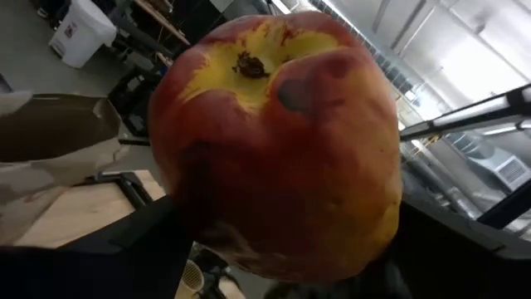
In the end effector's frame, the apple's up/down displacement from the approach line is 36 mm up.
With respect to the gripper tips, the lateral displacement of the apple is 7 mm to the left.
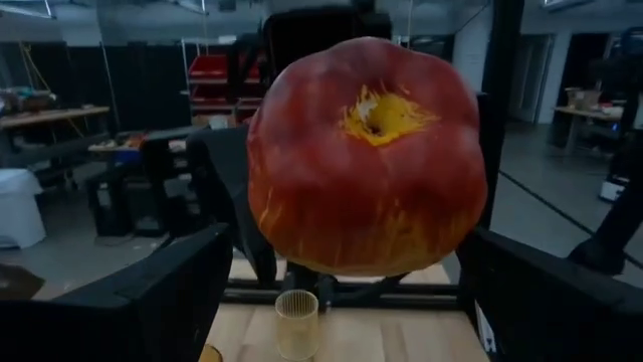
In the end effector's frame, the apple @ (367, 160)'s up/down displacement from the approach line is 33 mm up.
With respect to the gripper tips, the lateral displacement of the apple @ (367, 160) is 1 mm to the right.
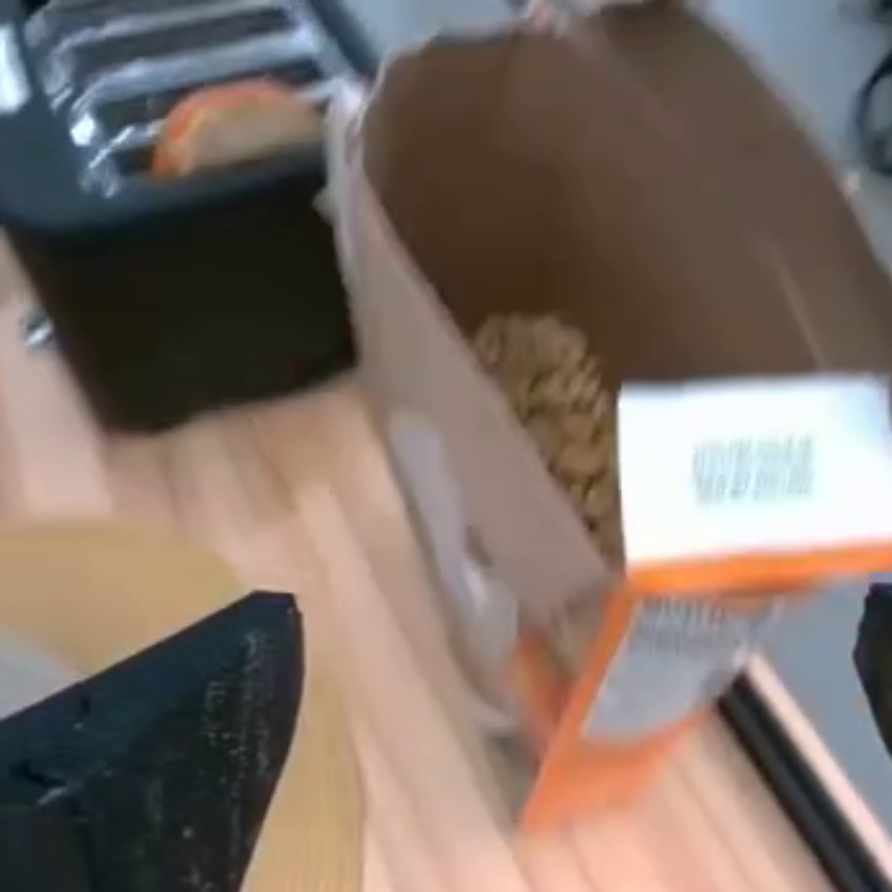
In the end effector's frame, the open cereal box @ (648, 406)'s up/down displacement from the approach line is 4 mm up.
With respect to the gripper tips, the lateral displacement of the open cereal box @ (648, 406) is 19 mm to the right.
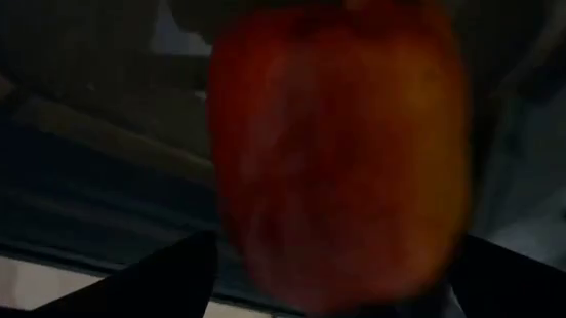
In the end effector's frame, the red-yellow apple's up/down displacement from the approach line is 37 mm up.
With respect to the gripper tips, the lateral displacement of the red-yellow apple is 4 mm to the left.
